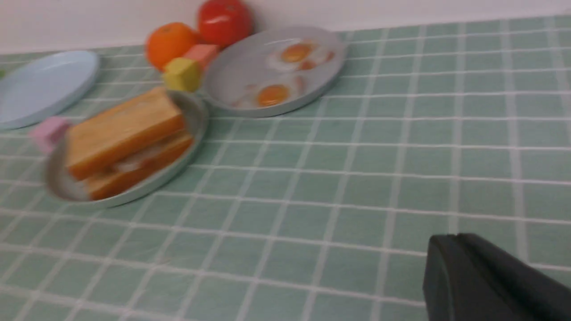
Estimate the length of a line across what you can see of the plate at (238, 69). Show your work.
True span ≈ 18.5 cm
Edges: (204, 91), (345, 52)
Span in the image = √((345 − 204)² + (91 − 52)²) = 146 px
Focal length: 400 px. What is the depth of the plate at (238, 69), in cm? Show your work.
Depth = focal length × true span / span in the image = 400 × 18.5 / 146 = 50.7 cm
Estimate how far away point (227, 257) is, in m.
0.34
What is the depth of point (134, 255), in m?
0.37
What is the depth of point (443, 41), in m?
0.51
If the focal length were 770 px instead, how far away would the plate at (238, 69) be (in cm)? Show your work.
Depth = focal length × true span / span in the image = 770 × 18.5 / 146 = 97.6 cm
